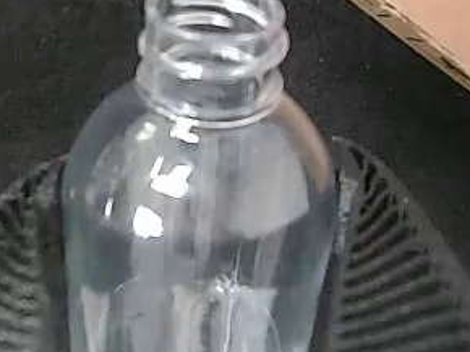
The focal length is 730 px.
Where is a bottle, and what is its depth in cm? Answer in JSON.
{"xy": [201, 184], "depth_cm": 10.9}
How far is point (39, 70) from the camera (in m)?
0.211
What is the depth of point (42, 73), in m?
0.211
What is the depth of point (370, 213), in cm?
11.3
